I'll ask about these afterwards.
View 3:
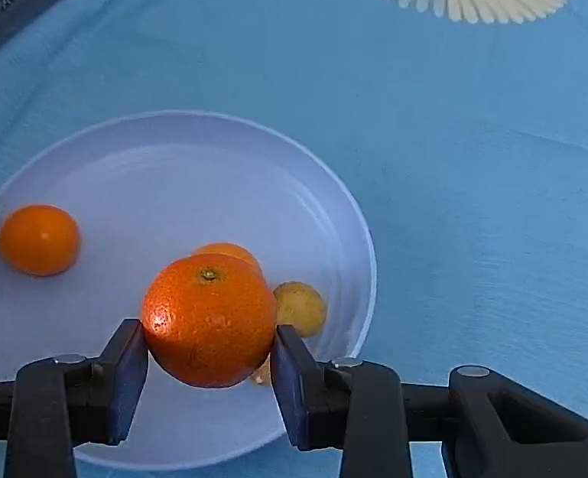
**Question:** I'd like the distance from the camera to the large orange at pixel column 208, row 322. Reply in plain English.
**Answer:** I'd say 128mm.

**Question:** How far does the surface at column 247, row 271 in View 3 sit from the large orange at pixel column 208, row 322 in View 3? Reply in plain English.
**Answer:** That's roughly 18mm.

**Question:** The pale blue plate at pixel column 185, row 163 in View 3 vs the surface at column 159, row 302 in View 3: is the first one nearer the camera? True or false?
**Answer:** False.

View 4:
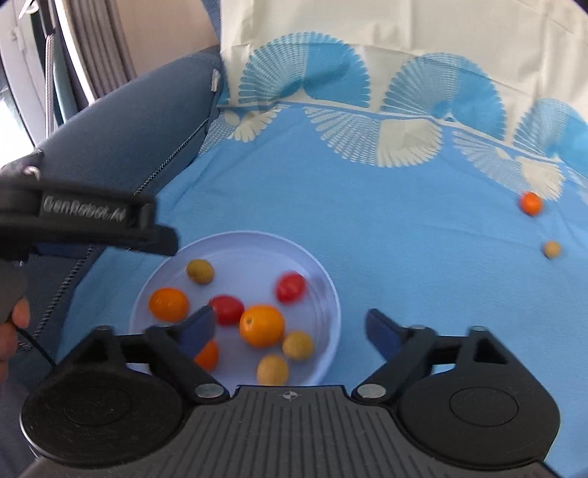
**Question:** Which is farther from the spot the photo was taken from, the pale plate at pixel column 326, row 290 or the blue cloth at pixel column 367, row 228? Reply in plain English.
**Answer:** It would be the blue cloth.

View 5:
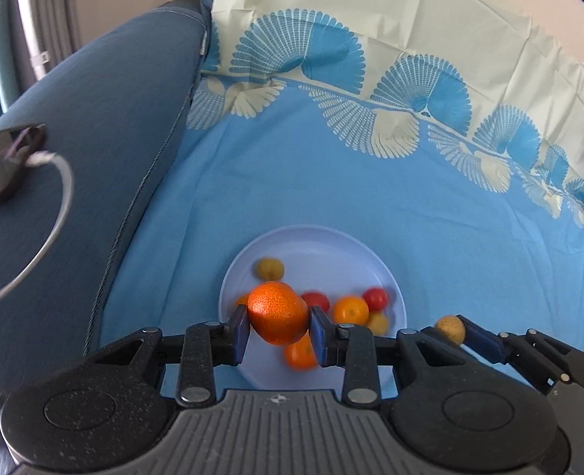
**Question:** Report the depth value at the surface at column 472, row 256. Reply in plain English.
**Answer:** That's 385mm.

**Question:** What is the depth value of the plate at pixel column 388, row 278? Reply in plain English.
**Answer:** I'd estimate 305mm.

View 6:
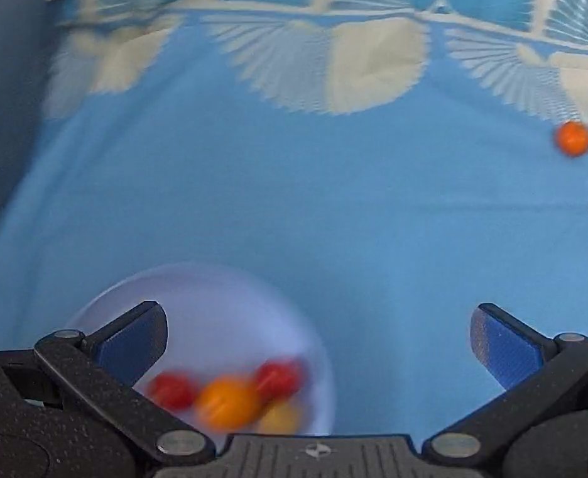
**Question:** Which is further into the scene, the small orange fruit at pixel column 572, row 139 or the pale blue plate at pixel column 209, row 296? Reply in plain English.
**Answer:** I'd go with the small orange fruit.

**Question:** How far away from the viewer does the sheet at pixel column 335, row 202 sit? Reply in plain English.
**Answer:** Looks like 401mm.

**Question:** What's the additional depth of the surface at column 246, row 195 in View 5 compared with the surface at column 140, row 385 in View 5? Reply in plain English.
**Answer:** 297mm.

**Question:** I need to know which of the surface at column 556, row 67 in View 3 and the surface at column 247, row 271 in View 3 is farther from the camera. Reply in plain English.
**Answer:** The surface at column 556, row 67 in View 3 is deeper.

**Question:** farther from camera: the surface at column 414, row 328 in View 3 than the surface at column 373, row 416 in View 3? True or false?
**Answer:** True.

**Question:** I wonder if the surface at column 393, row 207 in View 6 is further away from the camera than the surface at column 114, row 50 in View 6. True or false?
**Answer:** False.

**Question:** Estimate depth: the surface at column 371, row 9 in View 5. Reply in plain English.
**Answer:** Around 395mm.

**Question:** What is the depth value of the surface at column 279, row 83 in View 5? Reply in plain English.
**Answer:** Somewhere near 458mm.

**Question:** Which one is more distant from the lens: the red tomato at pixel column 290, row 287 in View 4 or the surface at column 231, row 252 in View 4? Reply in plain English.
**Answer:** That's the surface at column 231, row 252 in View 4.

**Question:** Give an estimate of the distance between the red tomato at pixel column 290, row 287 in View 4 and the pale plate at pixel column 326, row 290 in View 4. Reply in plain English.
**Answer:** Best guess: 33mm.

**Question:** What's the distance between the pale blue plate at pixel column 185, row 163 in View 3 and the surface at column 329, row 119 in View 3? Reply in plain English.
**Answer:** The distance is about 98mm.

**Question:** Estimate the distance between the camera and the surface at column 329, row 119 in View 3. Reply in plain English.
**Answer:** The camera is 347mm from the surface at column 329, row 119 in View 3.

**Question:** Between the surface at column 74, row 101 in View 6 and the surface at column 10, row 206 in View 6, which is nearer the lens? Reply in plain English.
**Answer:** Pretty sure it's the surface at column 10, row 206 in View 6.

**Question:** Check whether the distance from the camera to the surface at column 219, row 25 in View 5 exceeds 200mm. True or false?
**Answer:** True.

